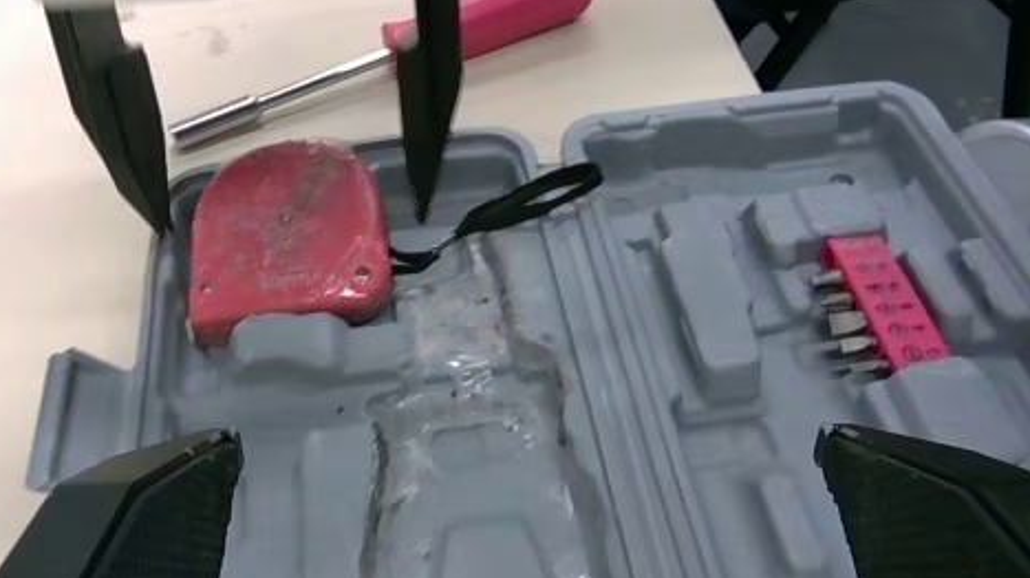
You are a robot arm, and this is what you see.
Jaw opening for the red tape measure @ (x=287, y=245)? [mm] 59 millimeters
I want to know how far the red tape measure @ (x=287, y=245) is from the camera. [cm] 26 centimeters
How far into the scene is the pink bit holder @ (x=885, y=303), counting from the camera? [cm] 23 centimeters
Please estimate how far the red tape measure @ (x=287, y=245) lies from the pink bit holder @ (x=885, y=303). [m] 0.17 meters
